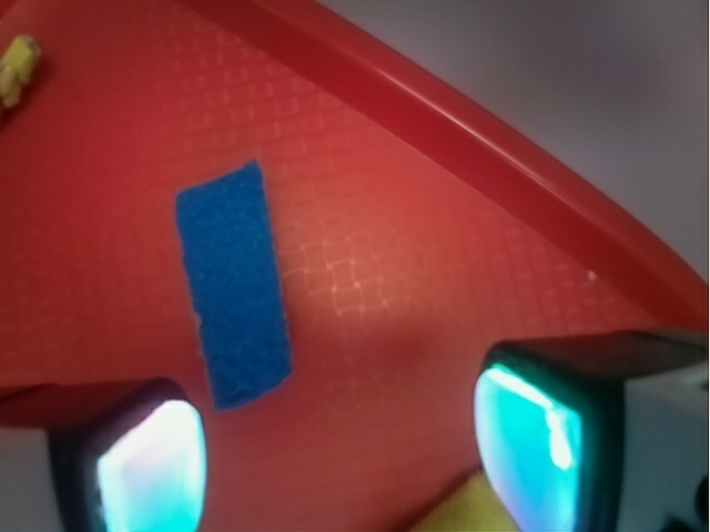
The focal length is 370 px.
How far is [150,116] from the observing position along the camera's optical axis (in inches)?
5.18

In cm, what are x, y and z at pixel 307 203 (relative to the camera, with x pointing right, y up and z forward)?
(-1.1, 2.4, 13.2)

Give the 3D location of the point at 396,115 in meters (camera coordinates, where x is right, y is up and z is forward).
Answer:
(0.021, 0.056, 0.131)

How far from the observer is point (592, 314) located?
0.134 metres

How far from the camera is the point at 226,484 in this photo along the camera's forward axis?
0.123 meters

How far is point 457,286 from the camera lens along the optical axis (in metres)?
0.132

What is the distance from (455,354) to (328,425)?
51 millimetres

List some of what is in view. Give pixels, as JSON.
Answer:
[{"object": "blue sponge", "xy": [235, 284]}]

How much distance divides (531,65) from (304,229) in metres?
0.110

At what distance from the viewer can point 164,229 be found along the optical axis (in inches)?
5.08

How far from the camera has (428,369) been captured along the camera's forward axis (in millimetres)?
129

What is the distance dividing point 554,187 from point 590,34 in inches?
3.04

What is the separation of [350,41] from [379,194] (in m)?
0.054

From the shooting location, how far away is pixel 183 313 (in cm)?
12.7

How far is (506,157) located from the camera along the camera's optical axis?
0.125 m
